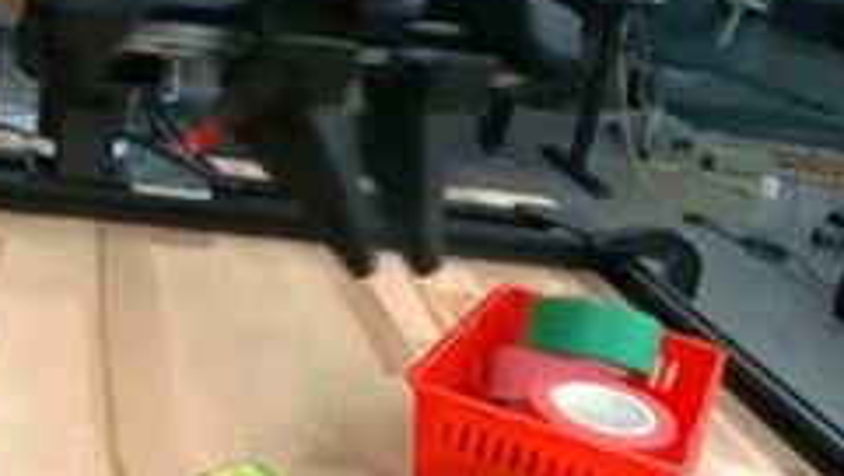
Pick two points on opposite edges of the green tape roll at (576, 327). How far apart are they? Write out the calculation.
Actual size ≈ 6.1 cm
Edge pixels: (530, 314), (658, 348)
Size in the image = √((658 - 530)² + (348 - 314)²) = 132 px
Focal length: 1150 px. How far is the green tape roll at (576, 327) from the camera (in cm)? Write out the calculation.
Distance = focal length × actual size / size in the image = 1150 × 6.1 / 132 = 53.1 cm
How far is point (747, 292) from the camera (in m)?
3.581
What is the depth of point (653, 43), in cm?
409.2
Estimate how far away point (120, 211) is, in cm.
74.3
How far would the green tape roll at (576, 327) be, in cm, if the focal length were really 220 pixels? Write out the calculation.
Distance = focal length × actual size / size in the image = 220 × 6.1 / 132 = 10.2 cm
